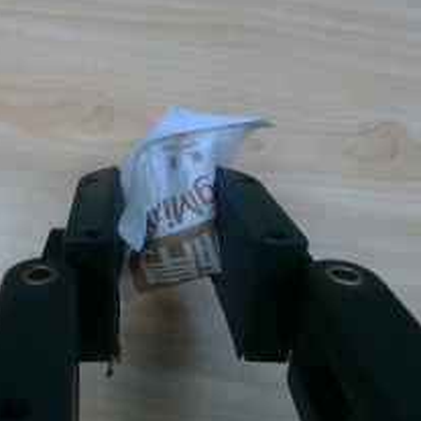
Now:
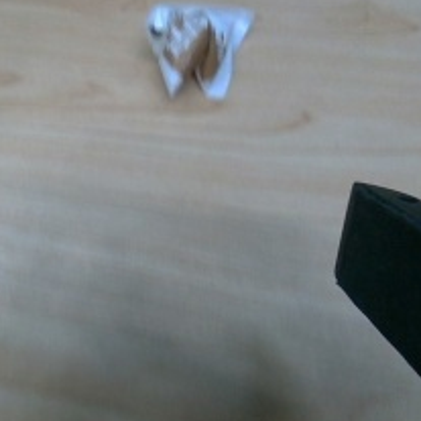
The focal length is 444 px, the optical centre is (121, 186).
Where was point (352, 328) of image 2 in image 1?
out of view
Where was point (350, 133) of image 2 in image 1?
hidden
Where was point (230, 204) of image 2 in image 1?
out of view
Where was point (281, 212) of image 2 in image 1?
out of view
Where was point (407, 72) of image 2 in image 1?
out of view
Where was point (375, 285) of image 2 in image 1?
on the gripper
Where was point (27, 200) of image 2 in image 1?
out of view
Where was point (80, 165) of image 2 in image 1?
hidden
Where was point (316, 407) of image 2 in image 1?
out of view
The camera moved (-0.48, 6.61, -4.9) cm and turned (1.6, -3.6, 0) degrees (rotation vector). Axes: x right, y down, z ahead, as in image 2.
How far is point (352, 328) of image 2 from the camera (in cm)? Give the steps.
Match in image 1: out of view, so can't triangulate
Depth by eye ≈ 12.2 cm
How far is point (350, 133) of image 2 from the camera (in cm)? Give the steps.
Match in image 1: hidden, so can't triangulate
Depth by eye ≈ 16.1 cm
